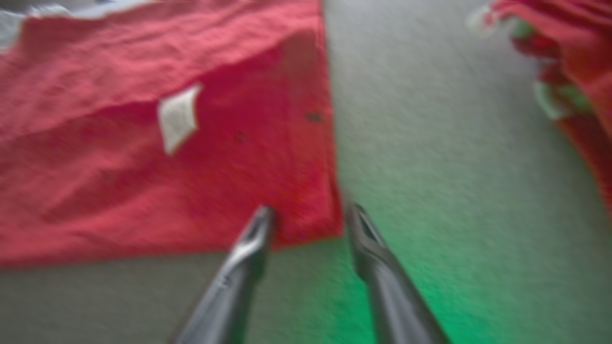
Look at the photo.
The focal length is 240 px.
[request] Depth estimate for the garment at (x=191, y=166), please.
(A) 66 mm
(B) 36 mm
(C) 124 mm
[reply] (C) 124 mm
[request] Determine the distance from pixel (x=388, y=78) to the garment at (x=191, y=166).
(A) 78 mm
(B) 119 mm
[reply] (B) 119 mm
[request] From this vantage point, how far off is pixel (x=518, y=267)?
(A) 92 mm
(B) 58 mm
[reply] (A) 92 mm
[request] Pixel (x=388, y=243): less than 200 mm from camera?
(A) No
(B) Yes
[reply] (B) Yes
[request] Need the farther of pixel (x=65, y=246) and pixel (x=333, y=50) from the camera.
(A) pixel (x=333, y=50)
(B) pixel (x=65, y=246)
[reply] (A) pixel (x=333, y=50)
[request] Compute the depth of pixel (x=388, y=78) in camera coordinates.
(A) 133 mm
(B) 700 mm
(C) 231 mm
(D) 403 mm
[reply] (A) 133 mm
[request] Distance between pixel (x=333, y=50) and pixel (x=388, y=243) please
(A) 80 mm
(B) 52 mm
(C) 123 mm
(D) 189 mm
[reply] (C) 123 mm
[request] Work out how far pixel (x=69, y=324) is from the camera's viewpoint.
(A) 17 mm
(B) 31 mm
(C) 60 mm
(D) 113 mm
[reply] (D) 113 mm
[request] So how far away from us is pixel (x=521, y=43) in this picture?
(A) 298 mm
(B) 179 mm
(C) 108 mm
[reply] (C) 108 mm
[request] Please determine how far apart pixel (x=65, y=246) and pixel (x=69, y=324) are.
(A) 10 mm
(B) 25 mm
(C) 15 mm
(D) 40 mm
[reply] (D) 40 mm
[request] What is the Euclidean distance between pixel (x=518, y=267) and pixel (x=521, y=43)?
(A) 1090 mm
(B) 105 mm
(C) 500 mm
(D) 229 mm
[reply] (B) 105 mm
